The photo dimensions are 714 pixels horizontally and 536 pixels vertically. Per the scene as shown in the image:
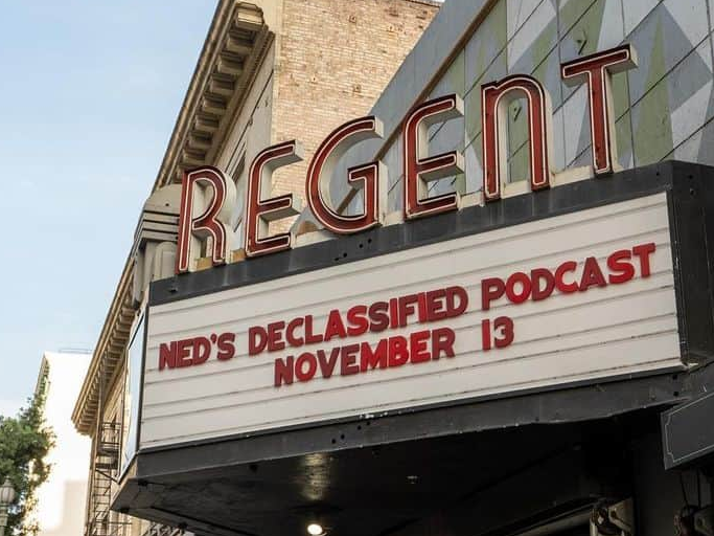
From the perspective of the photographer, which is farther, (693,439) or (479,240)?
(479,240)

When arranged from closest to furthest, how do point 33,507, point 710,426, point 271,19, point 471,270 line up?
1. point 710,426
2. point 471,270
3. point 271,19
4. point 33,507

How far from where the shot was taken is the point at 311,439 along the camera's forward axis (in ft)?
39.0

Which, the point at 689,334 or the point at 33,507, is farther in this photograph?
the point at 33,507

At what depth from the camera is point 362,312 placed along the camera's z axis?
11.9 metres

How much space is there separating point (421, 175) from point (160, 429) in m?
4.11

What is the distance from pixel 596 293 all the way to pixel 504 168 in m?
1.79

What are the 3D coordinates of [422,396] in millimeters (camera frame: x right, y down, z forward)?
(637, 1240, 11171)

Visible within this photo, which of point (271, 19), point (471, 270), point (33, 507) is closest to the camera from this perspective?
point (471, 270)

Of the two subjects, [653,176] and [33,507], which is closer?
[653,176]

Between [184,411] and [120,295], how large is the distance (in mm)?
37015

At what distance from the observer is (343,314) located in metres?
12.1

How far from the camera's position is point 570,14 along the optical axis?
46.2 feet

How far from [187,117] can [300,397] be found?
86.1ft

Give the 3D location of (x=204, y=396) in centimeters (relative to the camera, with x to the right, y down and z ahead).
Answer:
(-169, 142, 1289)

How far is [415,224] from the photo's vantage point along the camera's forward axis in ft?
39.1

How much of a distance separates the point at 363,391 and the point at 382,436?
52 cm

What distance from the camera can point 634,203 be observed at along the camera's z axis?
412 inches

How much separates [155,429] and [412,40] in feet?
77.3

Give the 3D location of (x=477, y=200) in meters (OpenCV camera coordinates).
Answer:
(1.20, -0.68, 11.58)

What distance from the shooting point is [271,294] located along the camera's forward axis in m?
12.8

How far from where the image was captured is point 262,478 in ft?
44.0

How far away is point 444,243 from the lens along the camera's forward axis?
11.6 m
